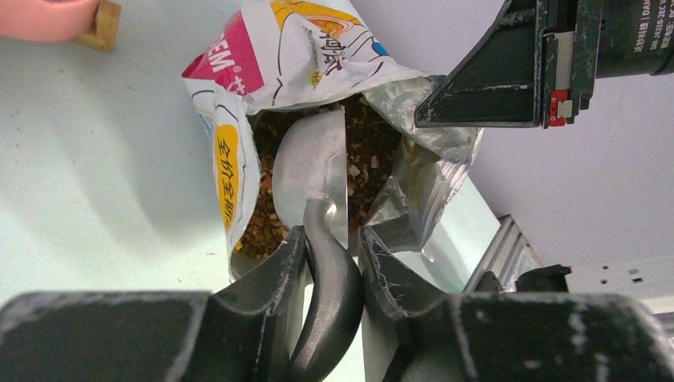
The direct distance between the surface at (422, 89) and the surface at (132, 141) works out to 26.4 centimeters.
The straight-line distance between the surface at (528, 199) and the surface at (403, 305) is 74.9 centimeters.
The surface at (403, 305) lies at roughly 6.9 centimeters from the camera.
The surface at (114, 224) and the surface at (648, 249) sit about 82.7 centimeters from each other.
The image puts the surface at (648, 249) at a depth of 61.9 centimeters.
